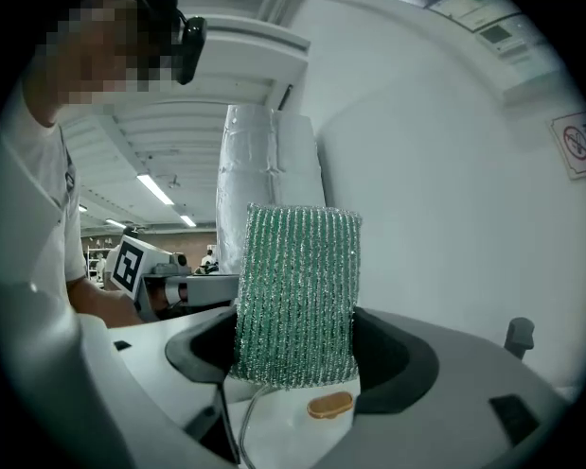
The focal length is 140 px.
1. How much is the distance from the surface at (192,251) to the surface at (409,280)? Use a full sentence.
The surface at (409,280) lies at a distance from the surface at (192,251) of about 5.817 m.
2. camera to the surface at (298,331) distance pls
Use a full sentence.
By my estimate, the surface at (298,331) is 0.091 m from the camera.
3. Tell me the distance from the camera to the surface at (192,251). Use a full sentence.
From the viewpoint of this photo, the surface at (192,251) is 4.552 m away.
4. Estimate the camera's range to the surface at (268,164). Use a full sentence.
The surface at (268,164) is at a depth of 0.442 m.
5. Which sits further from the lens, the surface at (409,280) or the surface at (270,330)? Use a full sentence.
Between the surface at (270,330) and the surface at (409,280), the object deeper in the scene is the surface at (409,280).
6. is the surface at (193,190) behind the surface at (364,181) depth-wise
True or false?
true
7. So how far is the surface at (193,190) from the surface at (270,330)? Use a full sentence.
From the surface at (193,190) to the surface at (270,330) it is 3.443 m.
